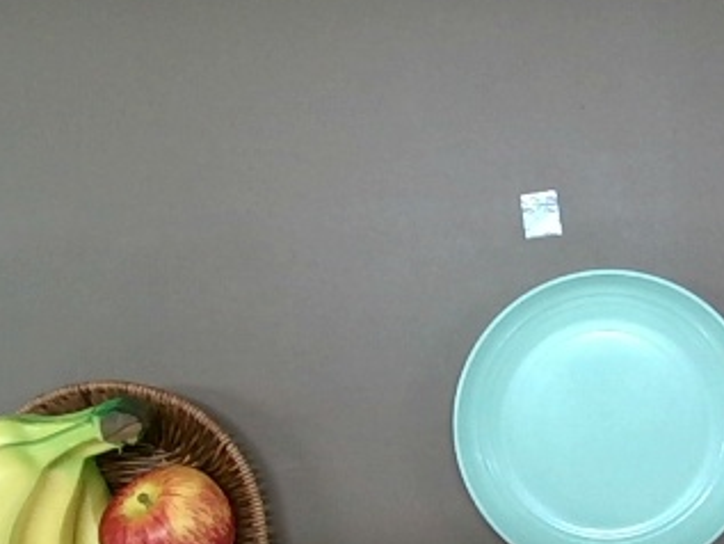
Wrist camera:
The depth at the surface at x=656, y=136 is 57cm.
Seen from the camera, the surface at x=371, y=350 lies at a depth of 59cm.
The z-distance from the camera to the surface at x=430, y=353 is 59cm.
As far as I can tell, the surface at x=391, y=408 is 59cm from the camera.
The depth of the surface at x=138, y=53 is 64cm.
In this image, the depth of the surface at x=158, y=177 is roughly 63cm.
In the real scene, the surface at x=202, y=161 and the surface at x=656, y=136 are separated by 30cm, point to point.
